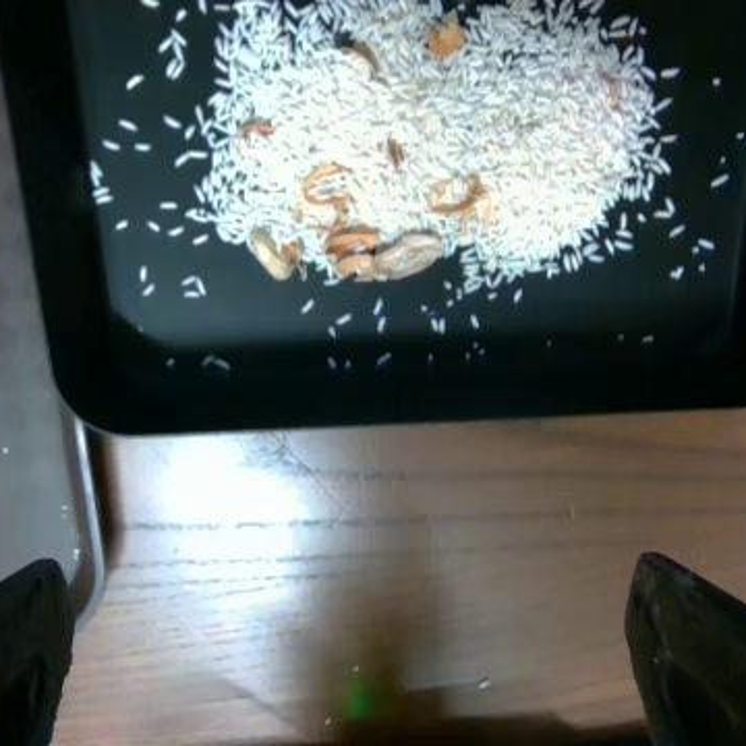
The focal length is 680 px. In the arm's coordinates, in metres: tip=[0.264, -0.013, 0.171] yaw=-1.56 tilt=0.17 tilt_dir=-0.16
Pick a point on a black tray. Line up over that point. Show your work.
Black tray: pixel (620, 340)
Where the gripper would land: (325, 341)
Offset right in the picture ~ 0.120 m
Offset up in the picture ~ 0.000 m
Picture right, in the arm's axes = (cos(yaw), sin(yaw)) = (cos(-1.56), sin(-1.56)) = (0.011, -1.000)
Picture up, in the arm's axes = (-sin(yaw), cos(yaw)) = (1.000, 0.011)
Move = offset right * picture right + offset up * picture up = 0.120 * (0.011, -1.000) + 0.000 * (1.000, 0.011) = (0.001, -0.120) m
New position = tip + move = (0.264, -0.013) + (0.001, -0.120) = (0.265, -0.133) m
Distance to move = sqrt(0.001**2 + (-0.120)**2) = 0.120 m
Lined up before moving (within 0.02 m)? 0.120 >= 0.02, so no
